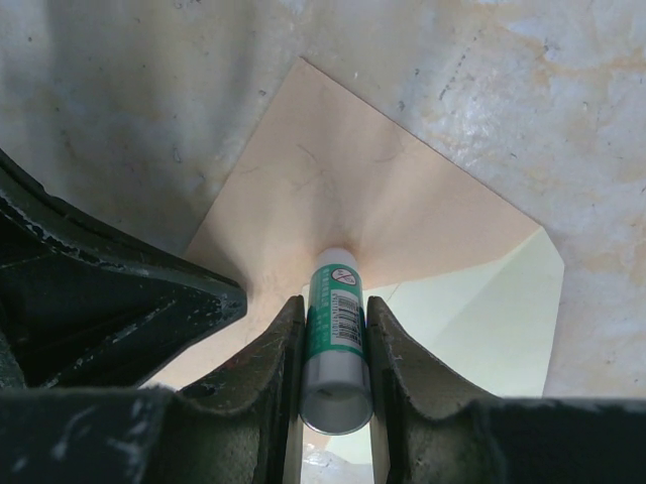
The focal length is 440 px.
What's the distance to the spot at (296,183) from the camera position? approx. 6.5 inches
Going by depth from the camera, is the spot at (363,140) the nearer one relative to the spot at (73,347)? no
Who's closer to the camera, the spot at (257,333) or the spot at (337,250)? the spot at (337,250)
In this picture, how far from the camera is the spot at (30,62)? approx. 6.0 inches
